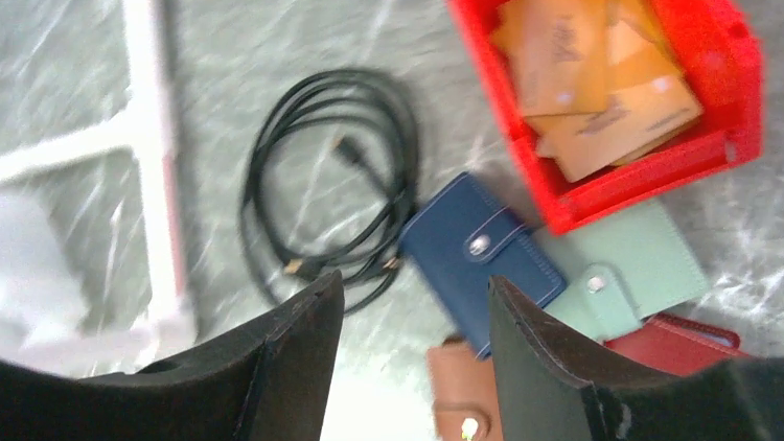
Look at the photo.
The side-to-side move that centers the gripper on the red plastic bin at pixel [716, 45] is 14.9 cm right.
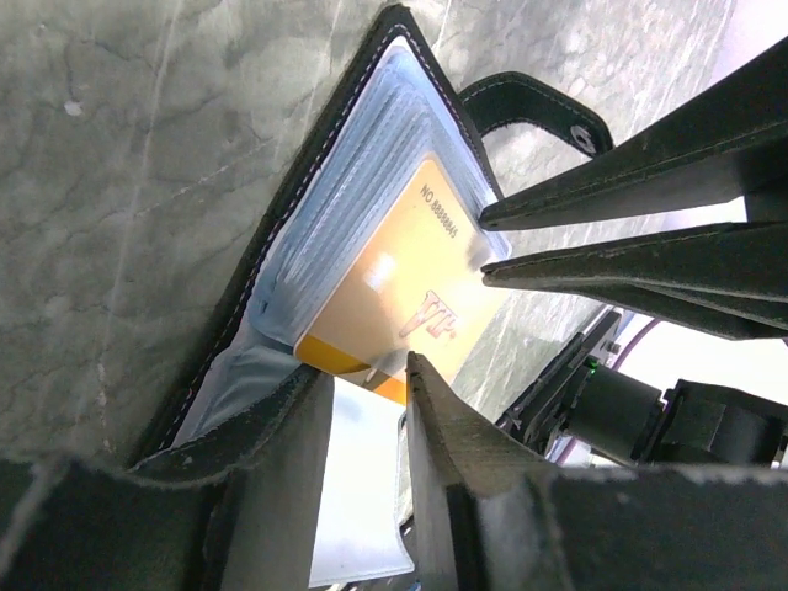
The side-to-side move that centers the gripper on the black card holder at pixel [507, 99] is 4.1 cm right.
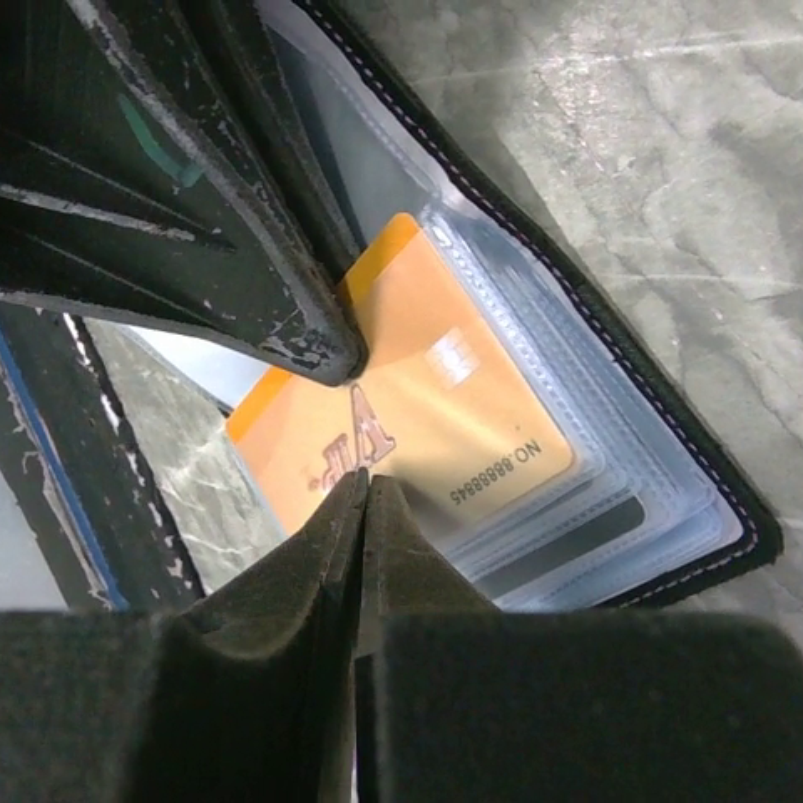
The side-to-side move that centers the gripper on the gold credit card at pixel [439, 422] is 1.4 cm right.
